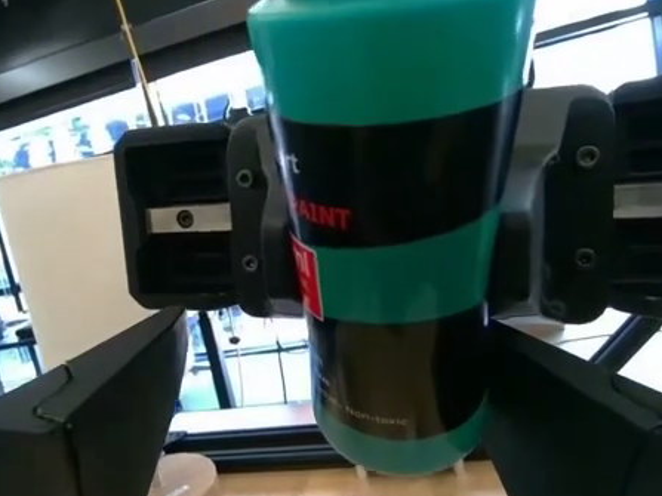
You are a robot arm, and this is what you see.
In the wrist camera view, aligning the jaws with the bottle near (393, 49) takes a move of 0.00 m to the right and 0.06 m up.
